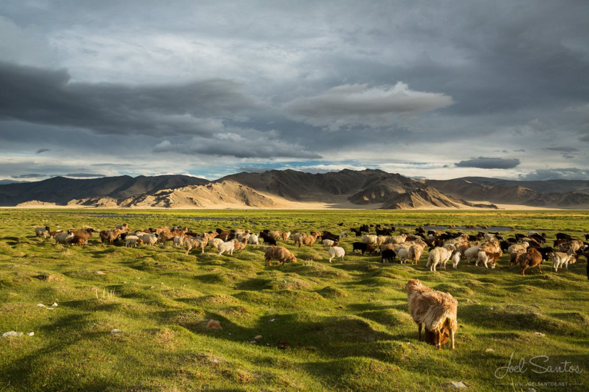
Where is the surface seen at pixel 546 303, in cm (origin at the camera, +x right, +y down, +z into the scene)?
(1247, 530, 1658)

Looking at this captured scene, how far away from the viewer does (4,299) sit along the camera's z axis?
1373cm

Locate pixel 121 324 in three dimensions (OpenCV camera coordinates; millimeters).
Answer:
(-5796, 4311, 11242)

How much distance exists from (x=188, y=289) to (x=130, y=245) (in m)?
19.4

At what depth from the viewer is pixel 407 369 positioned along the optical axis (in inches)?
355

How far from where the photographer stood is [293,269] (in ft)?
78.9

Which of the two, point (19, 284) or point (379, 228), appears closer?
point (19, 284)

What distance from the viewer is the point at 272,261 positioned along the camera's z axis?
88.6 feet

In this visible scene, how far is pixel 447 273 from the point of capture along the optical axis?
23.6 m

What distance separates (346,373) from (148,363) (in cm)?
509

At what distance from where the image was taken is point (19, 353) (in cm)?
912

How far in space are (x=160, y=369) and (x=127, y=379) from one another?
0.80 metres

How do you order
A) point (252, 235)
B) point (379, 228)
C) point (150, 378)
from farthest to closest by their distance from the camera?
point (379, 228) → point (252, 235) → point (150, 378)

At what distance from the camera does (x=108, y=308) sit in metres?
13.2

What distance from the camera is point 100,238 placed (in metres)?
37.4

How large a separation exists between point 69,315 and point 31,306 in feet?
5.86

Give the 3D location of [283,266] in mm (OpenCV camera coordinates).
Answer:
(-848, 5370, 25344)

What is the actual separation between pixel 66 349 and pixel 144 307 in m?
4.74

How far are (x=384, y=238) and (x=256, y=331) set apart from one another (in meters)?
29.0

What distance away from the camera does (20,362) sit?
860cm

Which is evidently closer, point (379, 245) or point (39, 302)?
point (39, 302)

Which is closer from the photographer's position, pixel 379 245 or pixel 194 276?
pixel 194 276

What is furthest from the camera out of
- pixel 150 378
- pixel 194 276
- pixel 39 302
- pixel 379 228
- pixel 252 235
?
pixel 379 228
